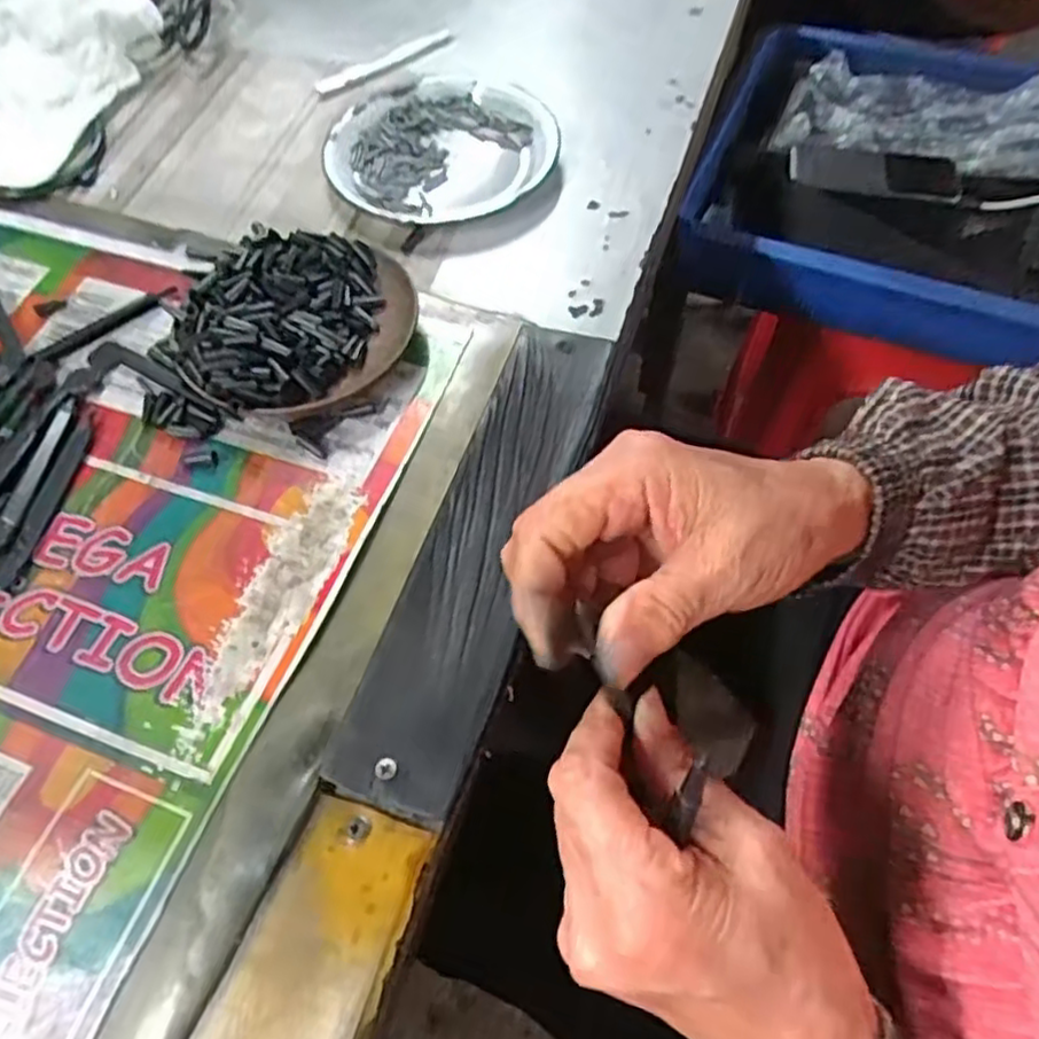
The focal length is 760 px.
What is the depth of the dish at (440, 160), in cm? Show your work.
Edges: (321, 152), (559, 152)
Real span: about 14.0 cm
Apparent span = 559 - 321 = 238 px
Depth = focal length * real span / apparent span = 760 * 14.0 / 238 = 44.7 cm
